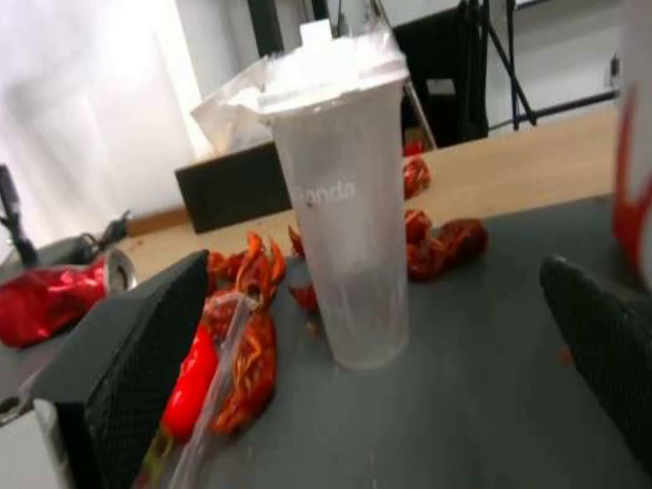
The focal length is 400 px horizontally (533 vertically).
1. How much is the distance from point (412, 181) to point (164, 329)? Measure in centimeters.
Straight line: 42.8 cm.
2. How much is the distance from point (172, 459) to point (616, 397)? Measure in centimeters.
Straight line: 24.1 cm.
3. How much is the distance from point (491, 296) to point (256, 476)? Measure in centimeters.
Straight line: 18.8 cm.
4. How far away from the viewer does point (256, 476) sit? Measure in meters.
Approximately 0.234 m.
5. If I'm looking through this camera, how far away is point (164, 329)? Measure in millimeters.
About 95 mm from the camera.
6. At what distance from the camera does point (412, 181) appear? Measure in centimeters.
49.0 cm or so.
